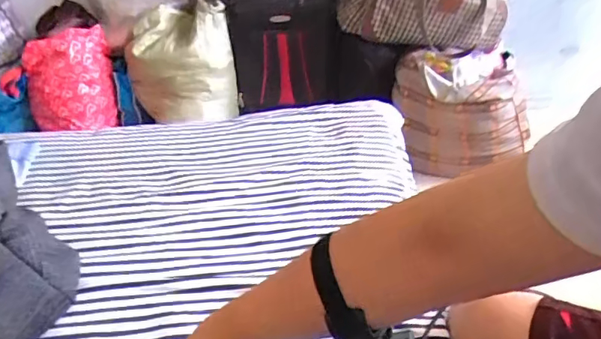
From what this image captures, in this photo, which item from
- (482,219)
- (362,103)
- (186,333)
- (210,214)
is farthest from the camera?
(362,103)

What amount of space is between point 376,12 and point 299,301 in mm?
1293

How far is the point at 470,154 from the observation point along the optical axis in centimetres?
162.4

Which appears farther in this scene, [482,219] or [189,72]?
[189,72]

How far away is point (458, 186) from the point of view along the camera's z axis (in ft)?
1.28

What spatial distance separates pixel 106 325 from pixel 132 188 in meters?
0.29

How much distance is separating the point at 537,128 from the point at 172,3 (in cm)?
139.7

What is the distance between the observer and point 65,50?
1622mm

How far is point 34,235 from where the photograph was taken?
67.7 centimetres

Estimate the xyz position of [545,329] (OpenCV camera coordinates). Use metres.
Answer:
(0.253, 0.165, 0.524)

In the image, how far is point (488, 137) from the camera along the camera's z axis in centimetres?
156.0

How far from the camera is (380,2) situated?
5.099ft

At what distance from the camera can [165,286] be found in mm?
704

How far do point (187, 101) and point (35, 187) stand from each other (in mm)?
860

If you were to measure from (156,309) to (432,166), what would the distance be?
3.807 ft

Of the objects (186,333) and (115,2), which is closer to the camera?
(186,333)

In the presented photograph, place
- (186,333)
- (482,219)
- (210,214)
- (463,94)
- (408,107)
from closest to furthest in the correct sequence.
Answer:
(482,219) < (186,333) < (210,214) < (463,94) < (408,107)

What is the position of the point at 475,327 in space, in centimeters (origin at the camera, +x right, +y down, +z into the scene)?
(20.3, 18.3, 59.0)

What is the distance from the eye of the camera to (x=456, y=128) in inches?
60.48

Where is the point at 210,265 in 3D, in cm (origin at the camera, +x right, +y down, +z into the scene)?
(-13.1, 14.0, 73.6)

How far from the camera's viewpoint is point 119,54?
5.998 ft

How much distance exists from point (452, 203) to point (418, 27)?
127.5 centimetres

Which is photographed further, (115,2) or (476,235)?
(115,2)
